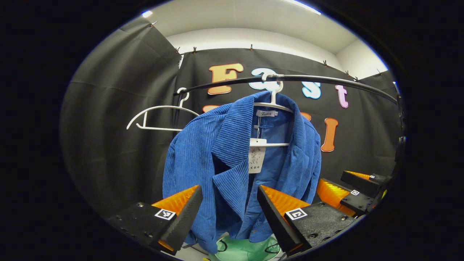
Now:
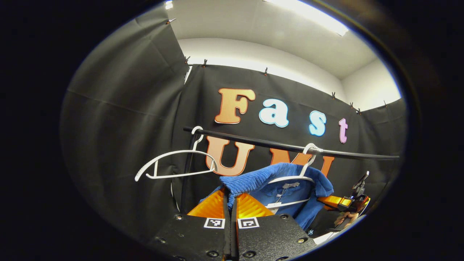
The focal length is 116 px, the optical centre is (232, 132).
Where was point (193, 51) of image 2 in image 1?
[184, 43]
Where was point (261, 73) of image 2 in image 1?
[247, 49]
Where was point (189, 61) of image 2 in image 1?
[180, 51]
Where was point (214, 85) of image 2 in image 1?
[205, 65]
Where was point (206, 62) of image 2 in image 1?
[195, 49]
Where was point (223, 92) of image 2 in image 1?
[213, 69]
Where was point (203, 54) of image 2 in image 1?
[193, 44]
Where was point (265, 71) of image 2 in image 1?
[251, 47]
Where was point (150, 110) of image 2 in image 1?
[150, 93]
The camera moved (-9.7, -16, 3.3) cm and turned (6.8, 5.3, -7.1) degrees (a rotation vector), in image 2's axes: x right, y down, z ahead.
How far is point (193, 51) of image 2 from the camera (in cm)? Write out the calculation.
Match in image 1: (184, 43)
Lens distortion: too large to triangulate
Depth ~ 95.9 cm
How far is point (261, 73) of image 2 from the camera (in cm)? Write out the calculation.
Match in image 1: (247, 49)
Lens distortion: too large to triangulate
Depth ~ 87.3 cm
